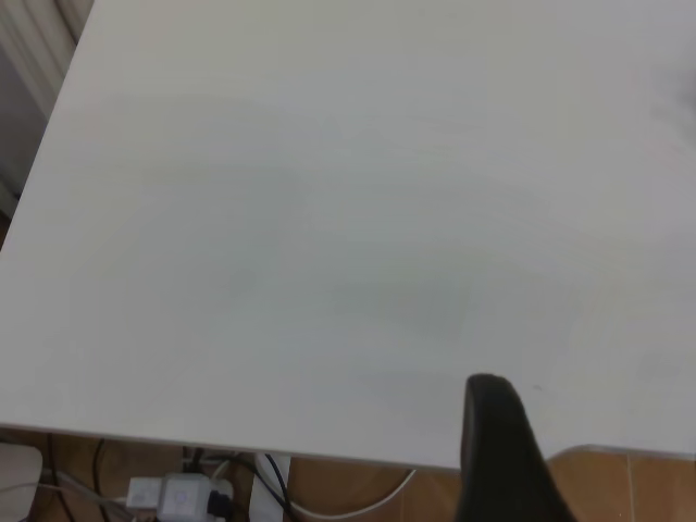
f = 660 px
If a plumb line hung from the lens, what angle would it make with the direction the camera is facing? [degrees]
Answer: 26°.
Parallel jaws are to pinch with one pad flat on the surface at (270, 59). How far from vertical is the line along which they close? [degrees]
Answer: 0°.
